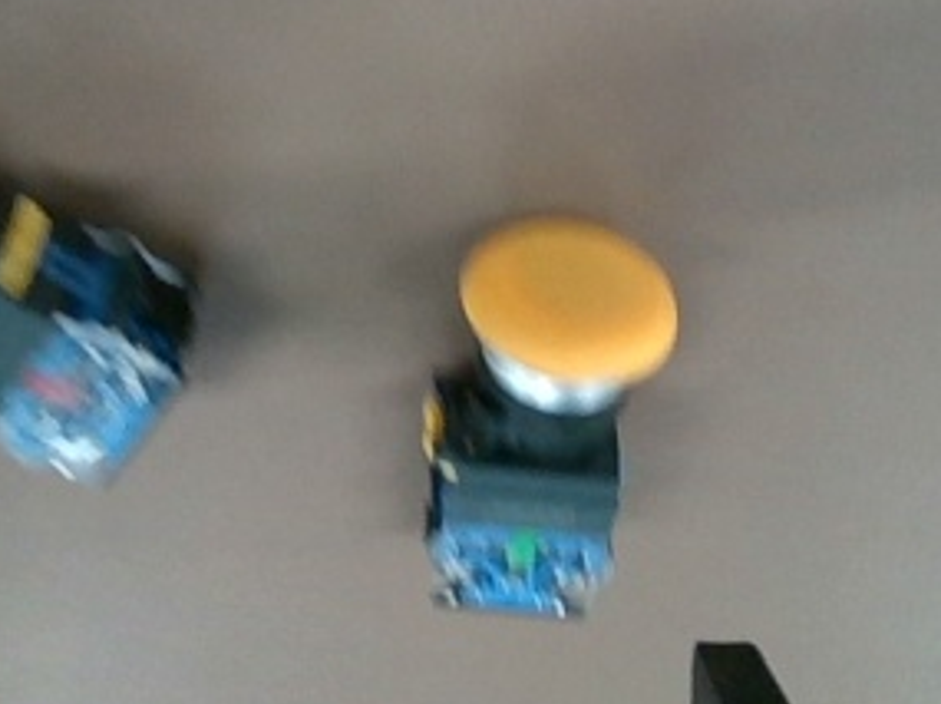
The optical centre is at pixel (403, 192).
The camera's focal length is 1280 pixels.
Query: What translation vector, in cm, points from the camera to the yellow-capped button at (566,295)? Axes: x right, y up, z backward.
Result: [2.9, -1.8, -22.5]
